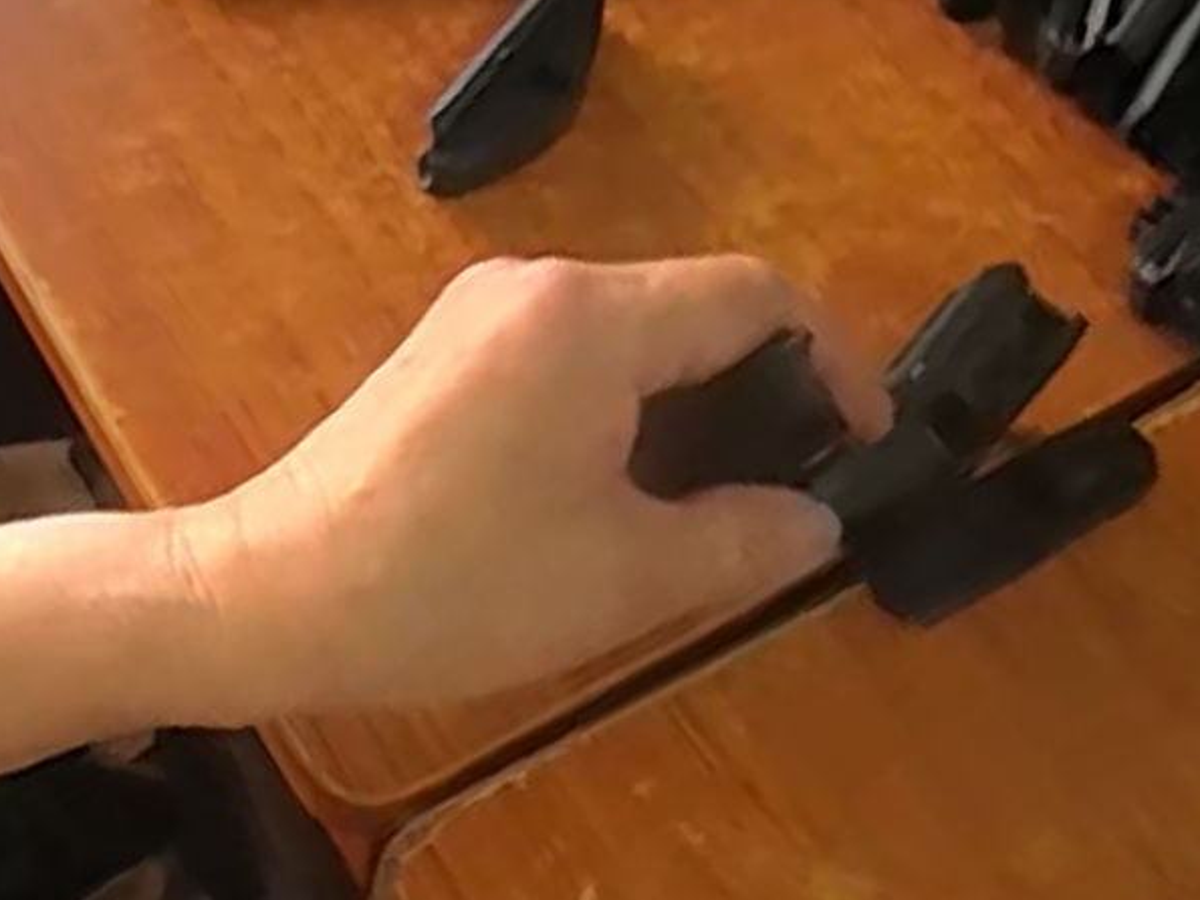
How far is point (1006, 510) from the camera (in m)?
0.354
